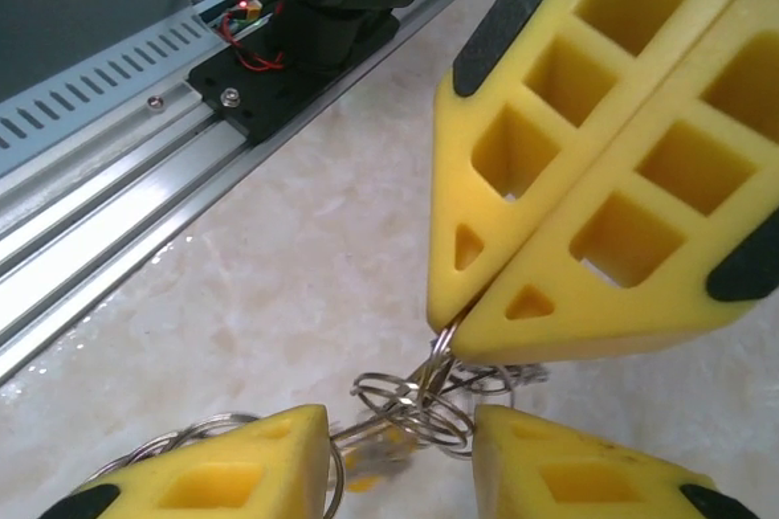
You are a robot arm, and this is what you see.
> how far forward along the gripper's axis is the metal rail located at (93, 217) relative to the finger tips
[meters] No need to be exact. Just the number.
0.21
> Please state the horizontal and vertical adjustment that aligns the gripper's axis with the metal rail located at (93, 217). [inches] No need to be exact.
left by 7 and down by 2
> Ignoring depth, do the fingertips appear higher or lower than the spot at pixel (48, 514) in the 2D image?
higher
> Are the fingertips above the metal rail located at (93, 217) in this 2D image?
no
